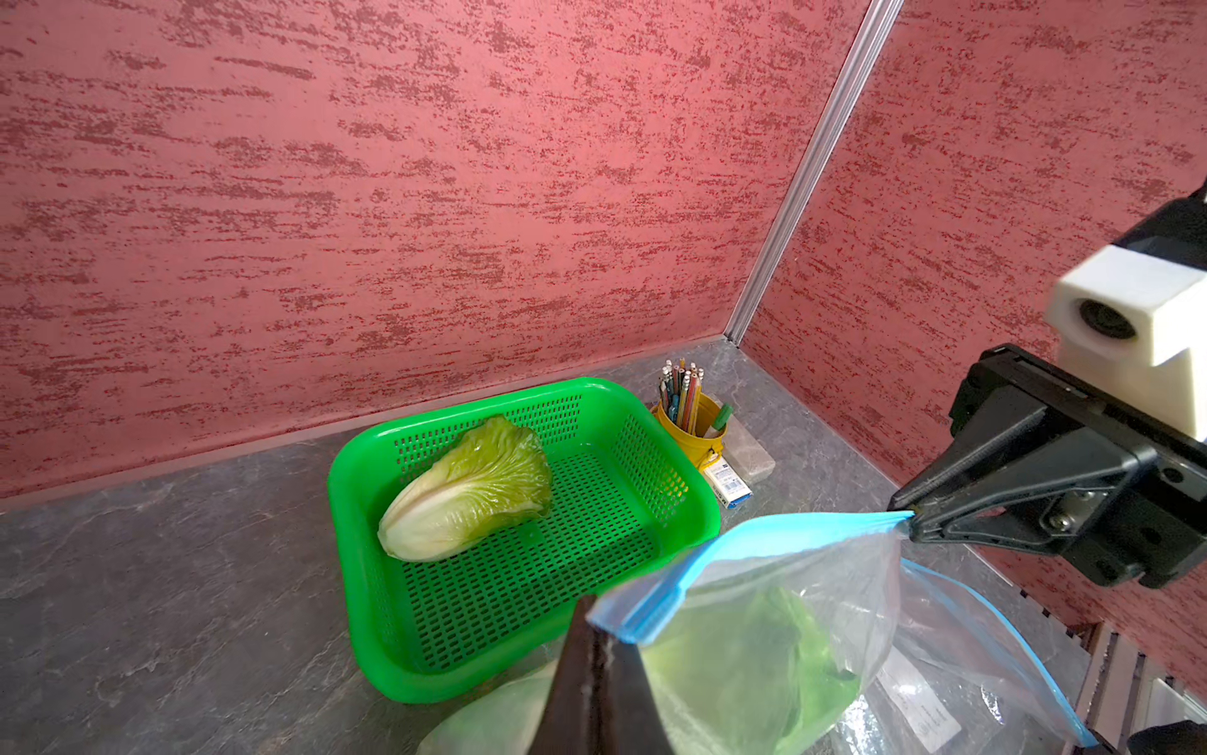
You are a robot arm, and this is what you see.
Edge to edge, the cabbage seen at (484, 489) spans 3.6 inches.
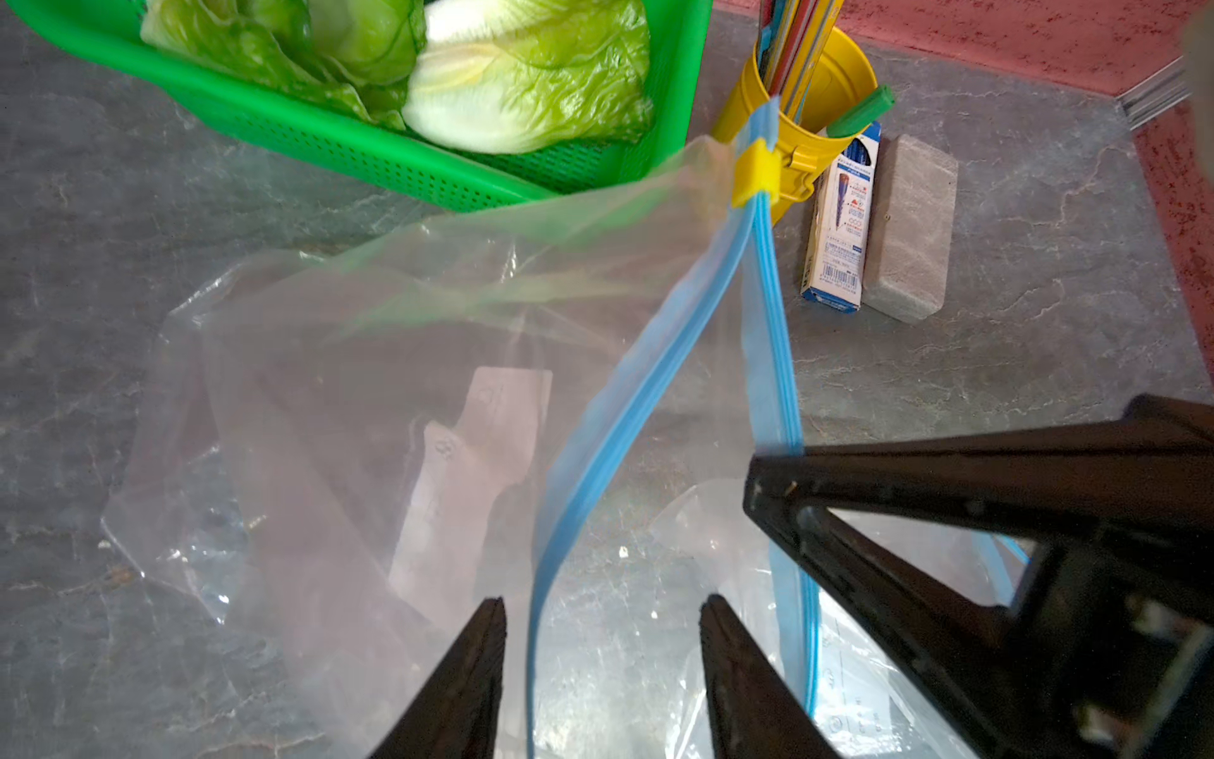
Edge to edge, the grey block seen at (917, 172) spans 3.0 inches.
